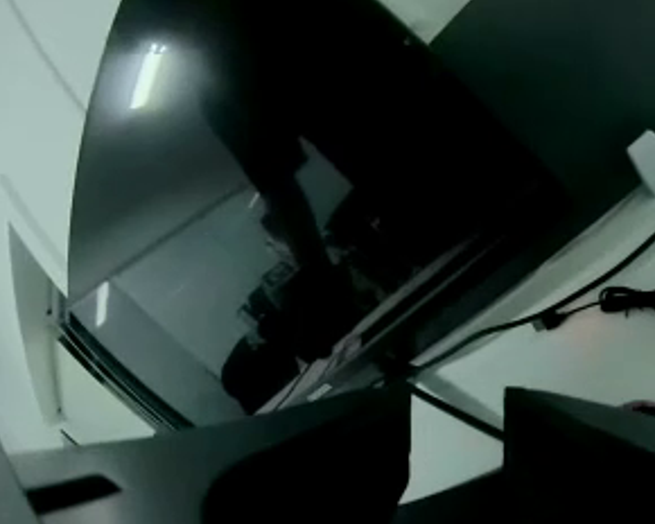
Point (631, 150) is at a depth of 21.5 cm.
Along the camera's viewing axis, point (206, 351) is 42.0 cm out.
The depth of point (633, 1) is 15.6 cm.
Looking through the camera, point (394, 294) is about 26.8 cm away.
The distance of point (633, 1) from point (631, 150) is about 13.7 cm.
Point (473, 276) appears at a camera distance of 22.9 cm.
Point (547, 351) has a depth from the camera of 25.2 cm.
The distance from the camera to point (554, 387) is 22.2 cm.
